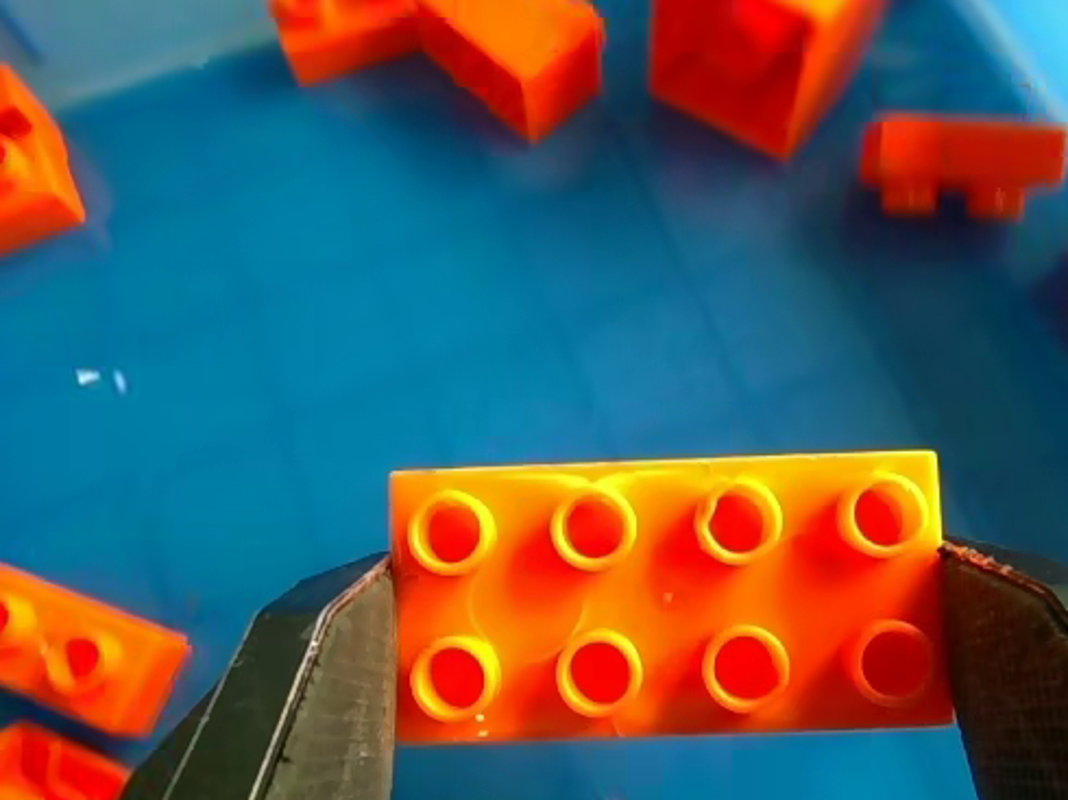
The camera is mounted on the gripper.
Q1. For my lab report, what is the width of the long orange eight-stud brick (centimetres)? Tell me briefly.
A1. Somewhere near 3.0 centimetres.

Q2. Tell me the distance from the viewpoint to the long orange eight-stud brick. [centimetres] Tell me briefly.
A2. Somewhere near 9.4 centimetres.

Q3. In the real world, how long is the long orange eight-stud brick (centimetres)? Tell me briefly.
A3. Best guess, 5.9 centimetres.

